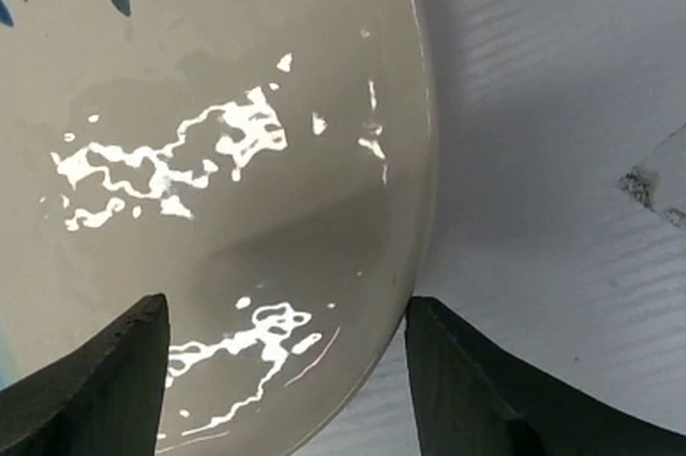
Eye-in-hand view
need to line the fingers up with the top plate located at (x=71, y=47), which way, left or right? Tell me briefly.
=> Going by the photo, left.
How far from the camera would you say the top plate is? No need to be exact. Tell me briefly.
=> The camera is 7 in from the top plate.
